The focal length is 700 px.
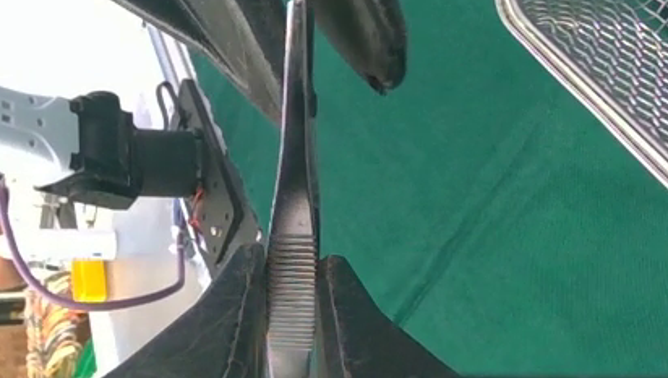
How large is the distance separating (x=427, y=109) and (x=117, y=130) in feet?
1.08

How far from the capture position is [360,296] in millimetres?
112

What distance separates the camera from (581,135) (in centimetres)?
28.1

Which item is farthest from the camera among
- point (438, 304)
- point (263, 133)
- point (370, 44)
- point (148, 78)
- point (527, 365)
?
point (148, 78)

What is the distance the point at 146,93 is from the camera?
33.99 inches

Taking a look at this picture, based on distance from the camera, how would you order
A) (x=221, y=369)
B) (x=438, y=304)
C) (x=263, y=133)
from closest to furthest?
(x=221, y=369), (x=438, y=304), (x=263, y=133)

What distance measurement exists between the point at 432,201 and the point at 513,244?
60 millimetres

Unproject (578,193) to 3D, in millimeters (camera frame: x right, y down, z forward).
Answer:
(97, 2, 282)

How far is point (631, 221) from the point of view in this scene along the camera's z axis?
26.0 cm

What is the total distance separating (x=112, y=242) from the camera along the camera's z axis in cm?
98.1

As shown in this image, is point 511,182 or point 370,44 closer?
point 370,44

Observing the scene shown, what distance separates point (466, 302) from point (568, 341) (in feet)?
0.20

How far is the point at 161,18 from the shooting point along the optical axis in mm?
144

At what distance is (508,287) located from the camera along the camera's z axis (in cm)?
31.5

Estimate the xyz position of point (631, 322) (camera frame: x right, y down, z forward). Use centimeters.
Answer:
(10.8, 4.8, 26.0)

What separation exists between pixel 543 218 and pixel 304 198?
7.65 inches

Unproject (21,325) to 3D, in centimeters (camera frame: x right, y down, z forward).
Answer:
(-182.2, 79.5, 401.3)

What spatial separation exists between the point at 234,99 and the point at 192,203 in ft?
0.40

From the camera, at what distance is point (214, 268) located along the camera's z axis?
0.62m

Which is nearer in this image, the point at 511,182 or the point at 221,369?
the point at 221,369

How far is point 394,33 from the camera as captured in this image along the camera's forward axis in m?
0.12

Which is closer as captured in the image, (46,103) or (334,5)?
(334,5)

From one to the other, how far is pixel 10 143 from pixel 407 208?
12.33 inches
